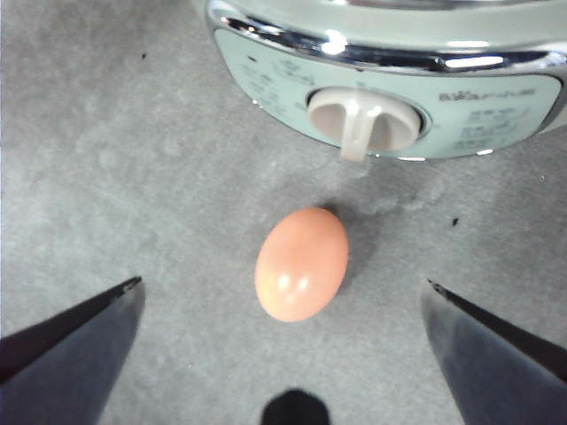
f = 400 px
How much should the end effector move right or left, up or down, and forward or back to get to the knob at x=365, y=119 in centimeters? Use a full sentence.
From the current fingertip position, the knob at x=365, y=119 is reached by moving 2.3cm to the right, 5.4cm up and 1.0cm forward.
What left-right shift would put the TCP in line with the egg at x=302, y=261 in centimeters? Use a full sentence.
To be in line with the egg at x=302, y=261, the fingertips should slide 0.6cm to the right.
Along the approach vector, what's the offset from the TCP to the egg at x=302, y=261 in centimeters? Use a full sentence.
Looking down the gripper's axis, the fingertips are behind the egg at x=302, y=261 by 5.0cm.
